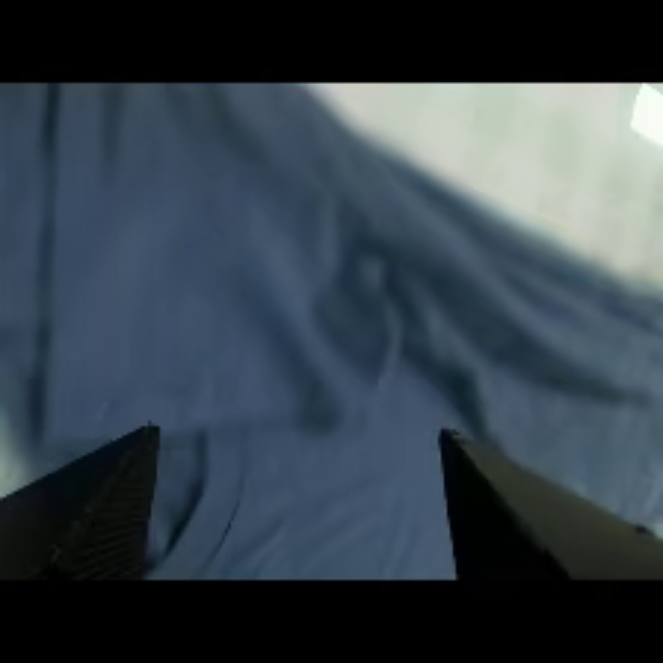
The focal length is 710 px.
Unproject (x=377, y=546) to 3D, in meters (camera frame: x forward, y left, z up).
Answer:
(0.426, -0.041, -0.122)

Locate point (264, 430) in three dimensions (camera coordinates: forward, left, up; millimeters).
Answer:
(352, 22, -43)

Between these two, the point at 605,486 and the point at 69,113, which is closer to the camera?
the point at 69,113

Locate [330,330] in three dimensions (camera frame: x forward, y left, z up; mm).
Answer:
(366, -11, 7)

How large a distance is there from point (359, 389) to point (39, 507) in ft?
1.013

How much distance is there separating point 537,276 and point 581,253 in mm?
53

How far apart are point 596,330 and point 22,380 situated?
0.419 m

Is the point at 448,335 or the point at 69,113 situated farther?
the point at 448,335

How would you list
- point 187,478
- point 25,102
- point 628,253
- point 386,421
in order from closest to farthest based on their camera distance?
point 25,102 < point 187,478 < point 386,421 < point 628,253

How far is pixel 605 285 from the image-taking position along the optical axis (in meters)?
0.531

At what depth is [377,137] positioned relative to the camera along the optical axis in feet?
1.193

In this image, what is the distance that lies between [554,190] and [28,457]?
1.184ft

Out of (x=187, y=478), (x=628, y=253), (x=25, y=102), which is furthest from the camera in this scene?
(x=628, y=253)

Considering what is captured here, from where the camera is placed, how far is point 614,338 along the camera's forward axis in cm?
55.3

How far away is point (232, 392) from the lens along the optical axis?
0.335 metres

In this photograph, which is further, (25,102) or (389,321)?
(389,321)

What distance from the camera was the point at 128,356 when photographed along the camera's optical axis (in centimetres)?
29.8

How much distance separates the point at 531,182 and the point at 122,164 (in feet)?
0.896

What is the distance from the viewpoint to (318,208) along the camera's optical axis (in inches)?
13.67

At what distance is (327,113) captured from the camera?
340 mm

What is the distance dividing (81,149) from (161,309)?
0.072 m

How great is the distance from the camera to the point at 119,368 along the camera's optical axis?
29.6 cm

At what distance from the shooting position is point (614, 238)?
1.723 ft
